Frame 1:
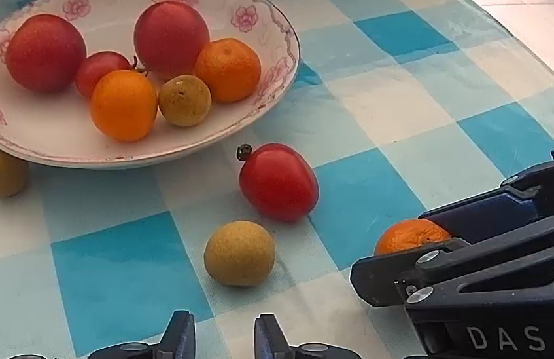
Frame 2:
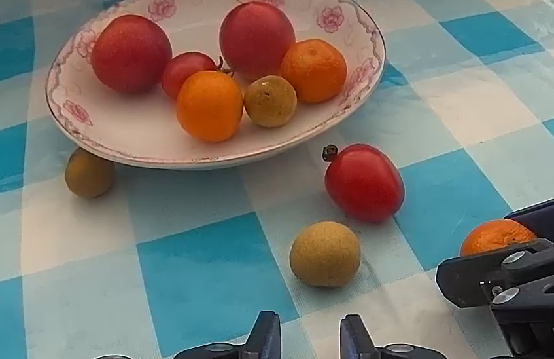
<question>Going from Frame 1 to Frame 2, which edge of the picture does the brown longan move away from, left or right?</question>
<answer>Left</answer>
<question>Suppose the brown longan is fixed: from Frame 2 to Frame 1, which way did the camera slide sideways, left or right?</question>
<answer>Right</answer>
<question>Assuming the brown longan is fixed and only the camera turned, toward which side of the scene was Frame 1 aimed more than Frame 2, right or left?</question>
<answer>Right</answer>
